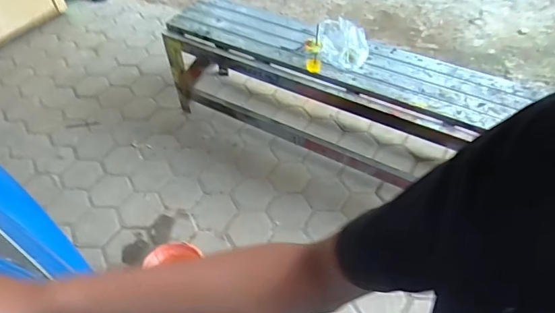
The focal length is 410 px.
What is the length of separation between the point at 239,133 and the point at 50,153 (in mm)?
976

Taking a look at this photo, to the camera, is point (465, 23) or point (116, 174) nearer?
point (116, 174)

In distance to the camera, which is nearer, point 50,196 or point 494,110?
point 494,110

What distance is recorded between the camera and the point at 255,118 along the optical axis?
2105 mm

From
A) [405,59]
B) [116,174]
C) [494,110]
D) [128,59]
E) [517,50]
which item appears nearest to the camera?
[494,110]

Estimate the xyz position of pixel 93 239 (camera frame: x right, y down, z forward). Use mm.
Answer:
(-814, 369, 1838)

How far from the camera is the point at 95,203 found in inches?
77.59

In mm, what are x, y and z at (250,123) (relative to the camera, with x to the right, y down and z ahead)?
(-137, -172, 2137)

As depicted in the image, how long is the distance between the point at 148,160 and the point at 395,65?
1277 mm

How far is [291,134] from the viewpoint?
1.963 m

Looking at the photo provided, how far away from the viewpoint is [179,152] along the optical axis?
2.158 metres

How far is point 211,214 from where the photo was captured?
192.1cm

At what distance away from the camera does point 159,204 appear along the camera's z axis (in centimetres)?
195.9

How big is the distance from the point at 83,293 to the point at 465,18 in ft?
8.698

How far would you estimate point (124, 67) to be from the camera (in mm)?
2616

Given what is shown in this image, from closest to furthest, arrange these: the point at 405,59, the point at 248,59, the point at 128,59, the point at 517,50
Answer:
the point at 405,59, the point at 248,59, the point at 517,50, the point at 128,59

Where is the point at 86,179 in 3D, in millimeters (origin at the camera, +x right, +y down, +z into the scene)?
(-945, 112, 2050)

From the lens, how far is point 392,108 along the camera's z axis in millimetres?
1543

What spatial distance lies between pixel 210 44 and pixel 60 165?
0.990m

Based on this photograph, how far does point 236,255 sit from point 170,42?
6.001 ft

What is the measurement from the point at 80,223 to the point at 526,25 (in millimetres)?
2652

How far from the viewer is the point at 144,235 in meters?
1.841
